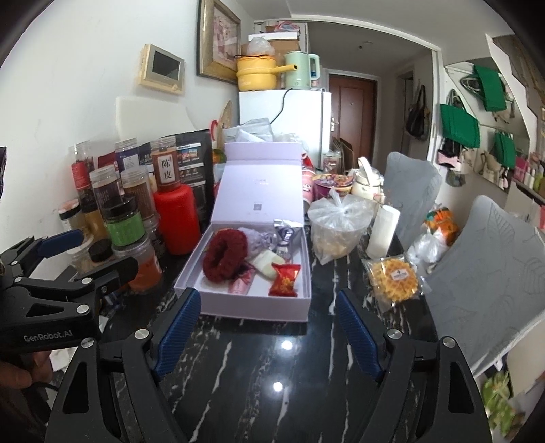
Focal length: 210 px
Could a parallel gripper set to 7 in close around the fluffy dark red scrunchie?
yes

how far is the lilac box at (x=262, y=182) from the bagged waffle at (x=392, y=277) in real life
15.4 in

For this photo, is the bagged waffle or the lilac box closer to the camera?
the bagged waffle

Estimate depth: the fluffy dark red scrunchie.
14.8 in

